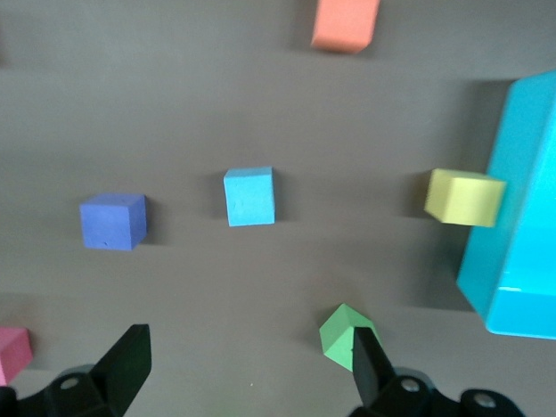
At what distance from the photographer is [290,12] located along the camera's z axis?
42.2 centimetres

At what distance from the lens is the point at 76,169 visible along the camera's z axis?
480mm

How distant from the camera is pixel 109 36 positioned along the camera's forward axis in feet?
1.42

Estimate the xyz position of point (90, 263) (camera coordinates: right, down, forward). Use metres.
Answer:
(-0.285, 0.083, 0.520)

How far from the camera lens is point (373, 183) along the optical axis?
0.48 meters

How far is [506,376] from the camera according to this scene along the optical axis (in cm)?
57.3

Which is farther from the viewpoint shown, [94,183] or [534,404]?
[534,404]

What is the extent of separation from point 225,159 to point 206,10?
0.611ft

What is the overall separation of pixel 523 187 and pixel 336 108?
239 mm

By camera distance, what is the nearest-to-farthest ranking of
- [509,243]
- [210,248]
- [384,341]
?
1. [509,243]
2. [210,248]
3. [384,341]

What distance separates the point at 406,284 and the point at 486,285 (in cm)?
11.1

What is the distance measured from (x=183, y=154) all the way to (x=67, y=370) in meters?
0.43

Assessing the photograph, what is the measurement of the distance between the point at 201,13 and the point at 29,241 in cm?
41.2

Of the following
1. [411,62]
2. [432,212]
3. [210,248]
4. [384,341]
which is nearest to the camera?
[411,62]

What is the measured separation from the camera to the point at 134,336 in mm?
136

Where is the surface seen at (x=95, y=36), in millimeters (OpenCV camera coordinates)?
(-230, -217, 432)

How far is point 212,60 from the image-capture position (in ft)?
1.44

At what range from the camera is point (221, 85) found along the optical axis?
0.45 meters

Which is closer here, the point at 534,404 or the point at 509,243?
the point at 509,243

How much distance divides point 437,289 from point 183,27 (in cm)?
51.4

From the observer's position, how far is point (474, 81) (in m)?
0.44

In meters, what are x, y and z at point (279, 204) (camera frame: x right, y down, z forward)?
(0.002, -0.006, 0.492)

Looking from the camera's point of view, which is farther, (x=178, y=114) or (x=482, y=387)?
(x=482, y=387)
